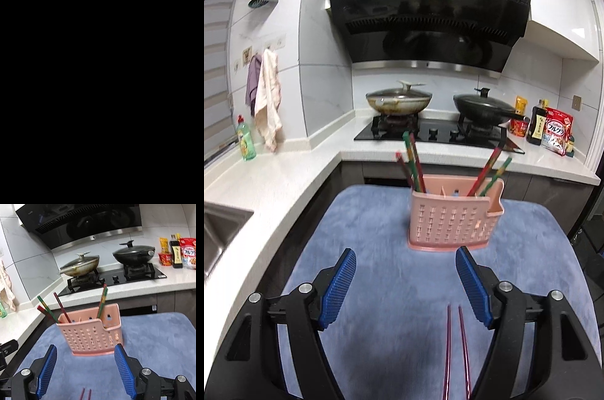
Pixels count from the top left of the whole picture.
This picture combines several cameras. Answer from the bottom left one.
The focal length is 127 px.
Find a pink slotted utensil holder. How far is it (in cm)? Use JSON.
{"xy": [91, 338], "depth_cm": 37.4}
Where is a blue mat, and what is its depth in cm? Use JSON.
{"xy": [166, 342], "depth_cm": 35.4}
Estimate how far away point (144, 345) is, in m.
0.38
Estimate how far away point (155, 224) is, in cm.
79.9
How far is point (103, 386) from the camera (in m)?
0.31
